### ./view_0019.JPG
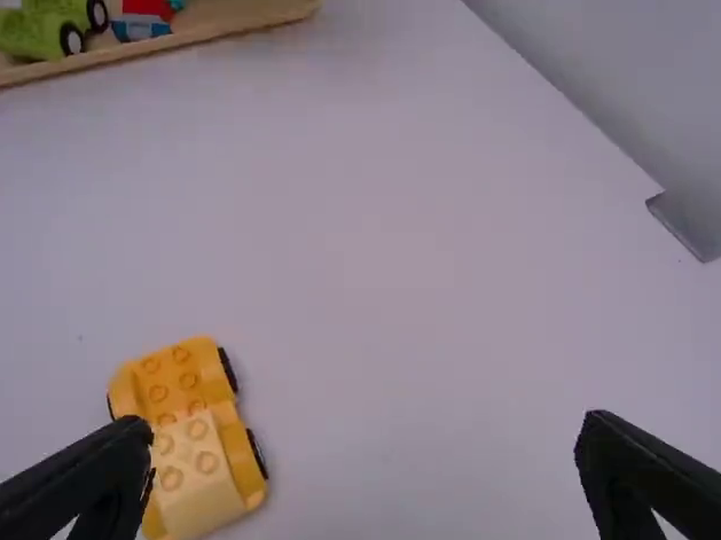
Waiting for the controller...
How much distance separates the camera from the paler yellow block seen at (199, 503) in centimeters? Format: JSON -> {"value_cm": 19.5}
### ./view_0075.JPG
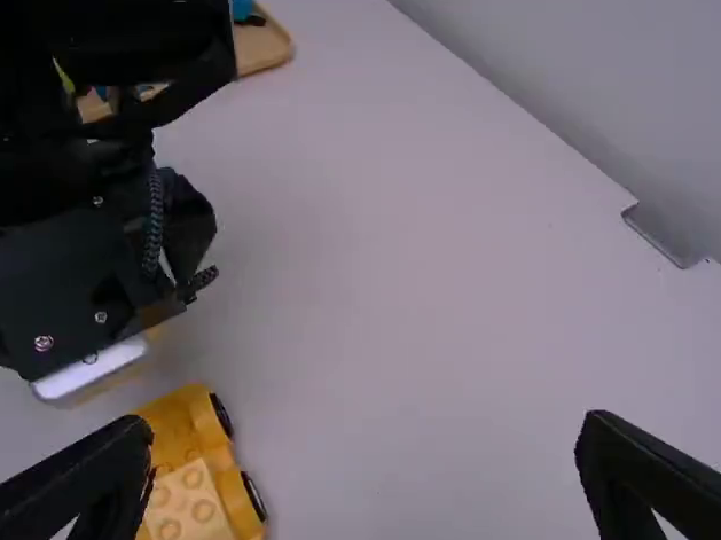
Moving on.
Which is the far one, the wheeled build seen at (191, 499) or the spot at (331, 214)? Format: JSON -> {"value": "spot at (331, 214)"}
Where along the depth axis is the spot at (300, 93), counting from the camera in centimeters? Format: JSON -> {"value_cm": 44.5}
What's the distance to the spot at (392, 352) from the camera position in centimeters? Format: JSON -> {"value_cm": 29.2}
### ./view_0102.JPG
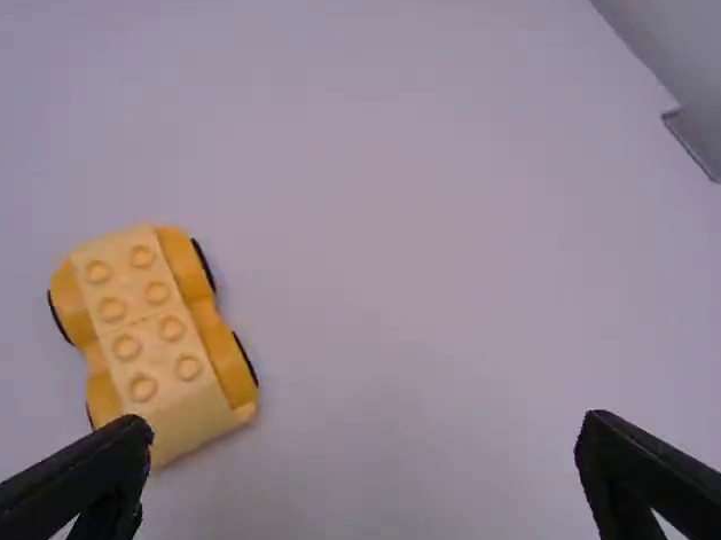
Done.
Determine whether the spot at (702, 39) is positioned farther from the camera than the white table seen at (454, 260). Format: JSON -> {"value": true}
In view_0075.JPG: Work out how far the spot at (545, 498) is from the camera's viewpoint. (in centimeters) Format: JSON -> {"value_cm": 24.6}
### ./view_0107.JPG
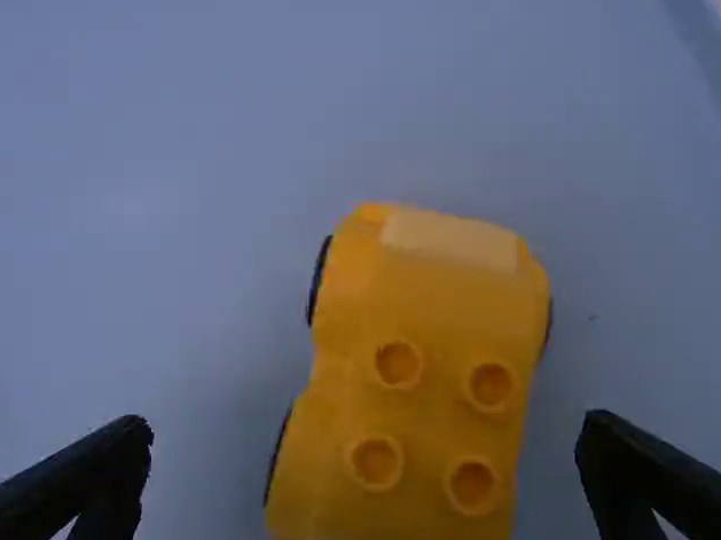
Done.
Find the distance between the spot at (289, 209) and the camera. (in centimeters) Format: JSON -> {"value_cm": 14.8}
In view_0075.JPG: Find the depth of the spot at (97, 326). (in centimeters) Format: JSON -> {"value_cm": 16.4}
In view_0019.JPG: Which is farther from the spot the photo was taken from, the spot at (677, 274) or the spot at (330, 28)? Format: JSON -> {"value": "spot at (330, 28)"}
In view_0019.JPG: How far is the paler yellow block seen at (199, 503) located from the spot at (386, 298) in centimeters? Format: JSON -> {"value_cm": 15.7}
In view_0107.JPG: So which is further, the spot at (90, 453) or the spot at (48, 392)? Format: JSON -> {"value": "spot at (48, 392)"}
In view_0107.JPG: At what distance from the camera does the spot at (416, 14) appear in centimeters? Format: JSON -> {"value_cm": 15.8}
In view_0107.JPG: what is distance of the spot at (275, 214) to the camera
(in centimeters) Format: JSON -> {"value_cm": 14.8}
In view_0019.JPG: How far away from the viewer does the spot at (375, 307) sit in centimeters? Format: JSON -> {"value_cm": 29.1}
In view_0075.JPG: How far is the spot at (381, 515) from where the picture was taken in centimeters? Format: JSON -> {"value_cm": 23.9}
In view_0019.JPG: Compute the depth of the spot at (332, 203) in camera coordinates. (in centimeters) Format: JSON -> {"value_cm": 33.2}
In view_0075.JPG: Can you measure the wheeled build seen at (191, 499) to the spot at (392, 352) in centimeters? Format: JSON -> {"value_cm": 14.1}
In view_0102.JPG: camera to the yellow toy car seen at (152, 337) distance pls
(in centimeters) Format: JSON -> {"value_cm": 16.5}
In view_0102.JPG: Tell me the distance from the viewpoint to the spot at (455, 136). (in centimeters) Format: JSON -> {"value_cm": 28.6}
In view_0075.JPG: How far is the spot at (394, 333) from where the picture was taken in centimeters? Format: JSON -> {"value_cm": 30.0}
